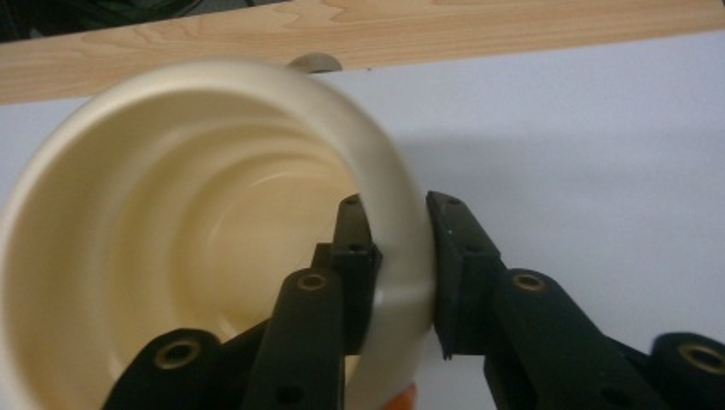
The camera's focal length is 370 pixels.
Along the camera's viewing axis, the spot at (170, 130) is 12.1 centimeters out.
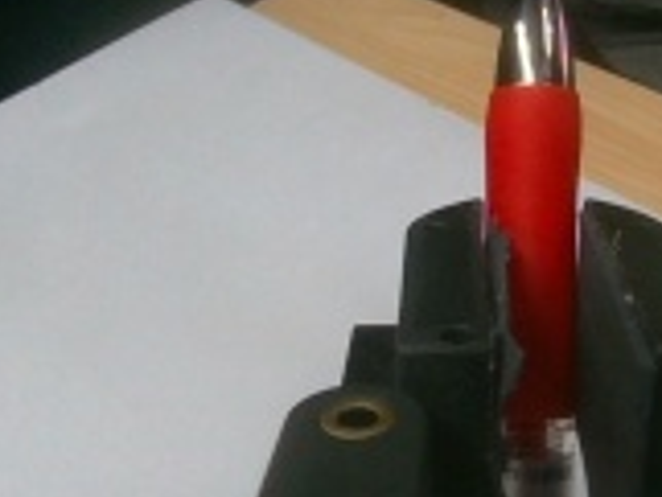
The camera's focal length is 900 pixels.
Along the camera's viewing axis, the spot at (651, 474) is 7.4 centimeters out.
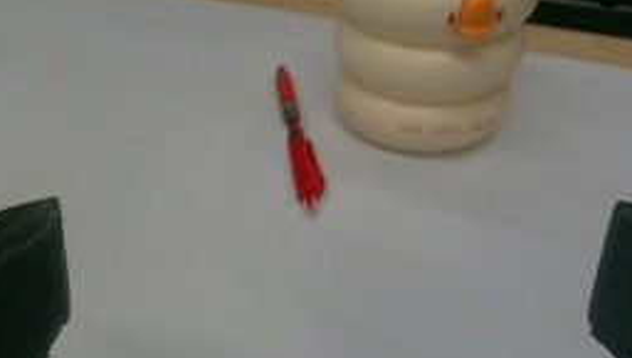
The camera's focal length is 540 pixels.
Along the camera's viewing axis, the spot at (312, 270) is 24.2 centimeters out.
